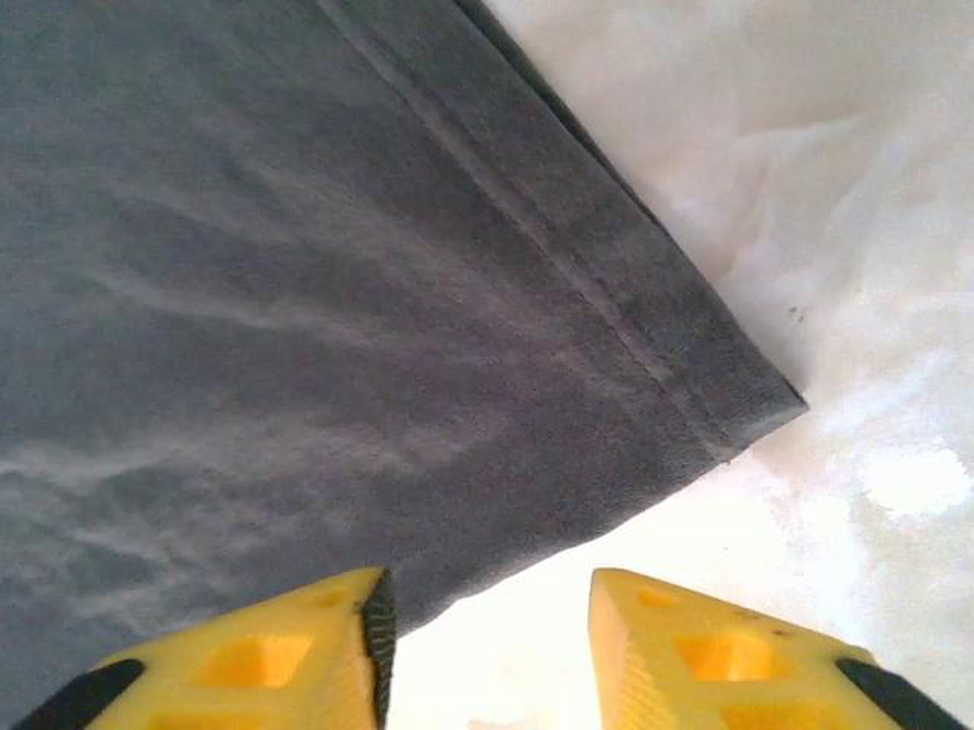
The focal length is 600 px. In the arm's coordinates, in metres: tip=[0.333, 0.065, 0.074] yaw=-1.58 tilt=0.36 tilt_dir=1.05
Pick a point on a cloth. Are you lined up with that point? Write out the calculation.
Cloth: at (340, 315)
Where the gripper would land: (567, 446)
Gap right in the image ≈ -0.061 m
Gap up in the image ≈ 0.030 m
Image right, in the arm's axes = (cos(yaw), sin(yaw)) = (cos(-1.58), sin(-1.58)) = (-0.009, -1.000)
Image up, in the arm's axes = (-sin(yaw), cos(yaw)) = (1.000, -0.009)
Move = gap right · image right + gap up · image up = -0.061 · (-0.009, -1.000) + 0.030 · (1.000, -0.009) = (0.031, 0.061) m
New position = tip + move = (0.333, 0.065) + (0.031, 0.061) = (0.364, 0.126) m
Length of the move = √(0.031² + 0.061²) = 0.068 m
Lined up (within 0.02 m)? 0.068 ≥ 0.02, so no
